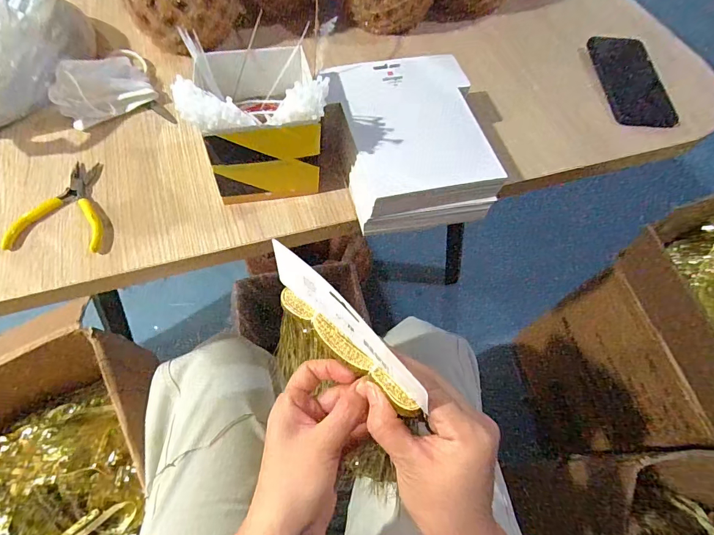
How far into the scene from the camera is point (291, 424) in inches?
11.61

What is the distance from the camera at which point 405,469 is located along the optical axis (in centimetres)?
27.1

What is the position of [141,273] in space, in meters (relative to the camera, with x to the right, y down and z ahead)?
(-0.581, 0.018, 1.036)

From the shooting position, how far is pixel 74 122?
1.414ft

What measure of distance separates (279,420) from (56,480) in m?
0.648

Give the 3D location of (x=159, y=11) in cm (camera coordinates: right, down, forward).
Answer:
(-23.3, -30.1, 45.4)

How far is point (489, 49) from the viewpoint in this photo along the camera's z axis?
574mm

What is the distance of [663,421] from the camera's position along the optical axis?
2.448ft

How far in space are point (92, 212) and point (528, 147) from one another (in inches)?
19.15

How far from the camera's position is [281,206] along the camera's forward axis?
0.414m

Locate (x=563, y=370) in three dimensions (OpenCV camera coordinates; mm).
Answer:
(497, 251, 1011)

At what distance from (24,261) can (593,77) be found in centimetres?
71.6

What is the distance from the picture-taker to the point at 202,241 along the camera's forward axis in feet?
1.261

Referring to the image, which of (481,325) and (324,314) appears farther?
(481,325)

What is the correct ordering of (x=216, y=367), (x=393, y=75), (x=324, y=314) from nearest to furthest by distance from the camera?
(x=324, y=314), (x=393, y=75), (x=216, y=367)

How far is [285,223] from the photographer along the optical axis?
0.403 m

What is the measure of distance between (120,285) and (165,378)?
23.60 inches

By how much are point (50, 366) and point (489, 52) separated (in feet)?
3.325

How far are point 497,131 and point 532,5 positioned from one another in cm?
29.5

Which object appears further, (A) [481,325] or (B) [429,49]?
(A) [481,325]

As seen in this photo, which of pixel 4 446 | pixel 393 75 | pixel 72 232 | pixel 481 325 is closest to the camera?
pixel 72 232

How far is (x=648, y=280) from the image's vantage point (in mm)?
737
